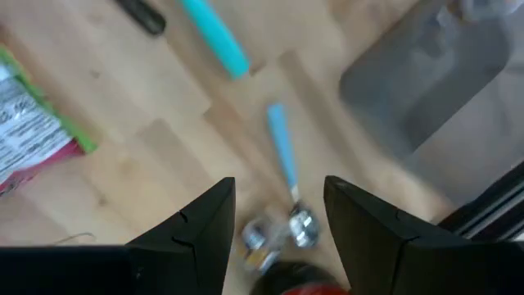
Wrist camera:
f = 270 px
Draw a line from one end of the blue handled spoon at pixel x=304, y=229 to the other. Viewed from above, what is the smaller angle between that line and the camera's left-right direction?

72 deg.

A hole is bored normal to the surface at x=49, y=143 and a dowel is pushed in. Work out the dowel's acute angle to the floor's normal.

30 deg.

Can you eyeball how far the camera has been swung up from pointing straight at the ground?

20 deg.

